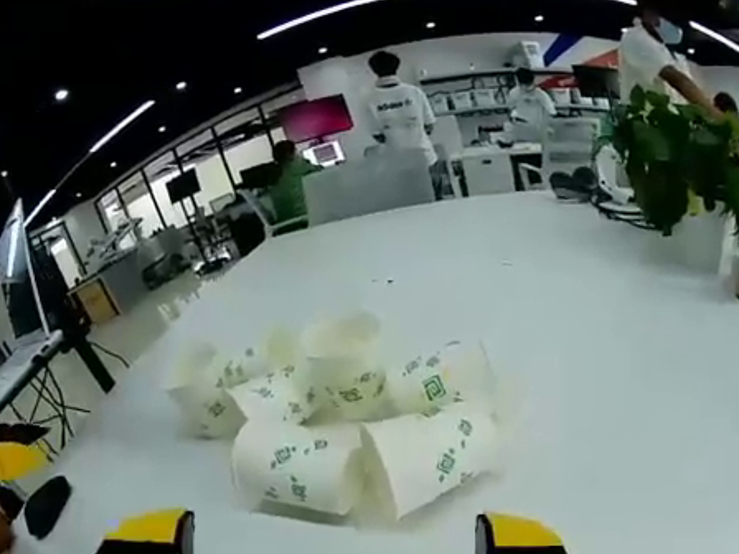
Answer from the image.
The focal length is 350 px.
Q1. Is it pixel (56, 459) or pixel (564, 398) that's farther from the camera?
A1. That's pixel (56, 459).

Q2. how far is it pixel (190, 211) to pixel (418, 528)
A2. Looks like 534.7 centimetres.

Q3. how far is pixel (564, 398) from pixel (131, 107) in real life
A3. Just about 510.2 centimetres.

